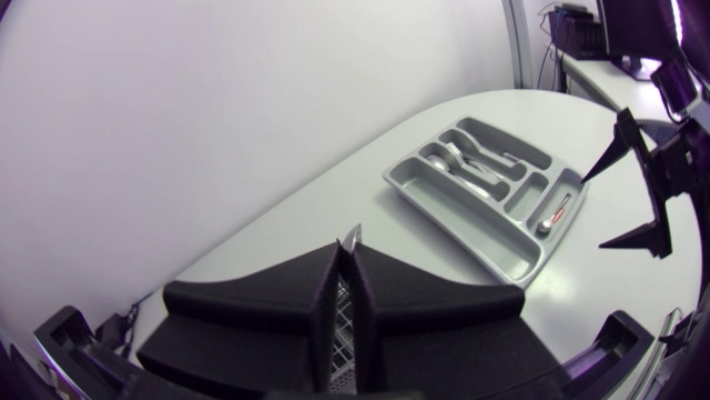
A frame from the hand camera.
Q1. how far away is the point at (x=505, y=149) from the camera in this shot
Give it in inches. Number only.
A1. 19.3

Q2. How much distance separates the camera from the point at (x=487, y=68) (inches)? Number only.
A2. 34.1

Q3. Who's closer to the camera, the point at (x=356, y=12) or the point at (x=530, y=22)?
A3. point at (x=356, y=12)

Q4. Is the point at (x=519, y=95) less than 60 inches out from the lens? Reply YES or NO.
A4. YES.

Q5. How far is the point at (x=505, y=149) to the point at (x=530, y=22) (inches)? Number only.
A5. 36.5

